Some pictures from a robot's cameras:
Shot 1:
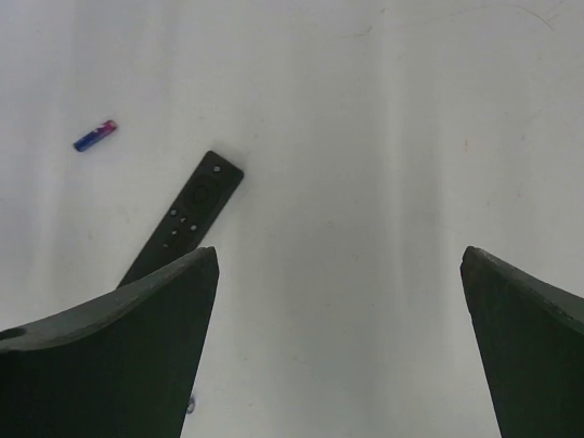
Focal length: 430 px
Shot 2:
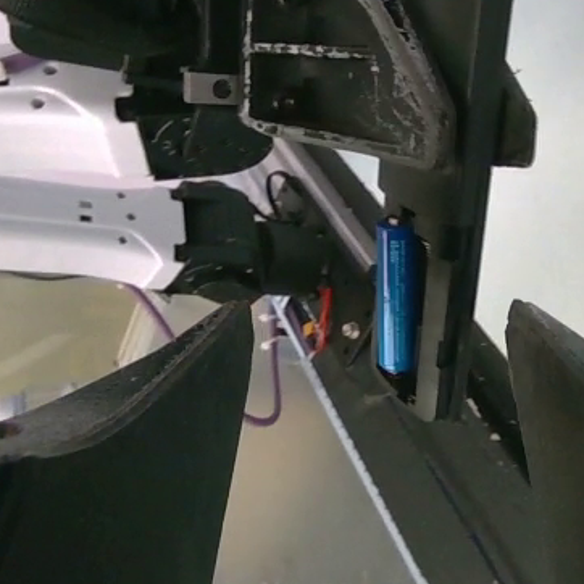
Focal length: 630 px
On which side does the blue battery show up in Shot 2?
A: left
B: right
B
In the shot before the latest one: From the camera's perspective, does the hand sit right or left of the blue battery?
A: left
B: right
B
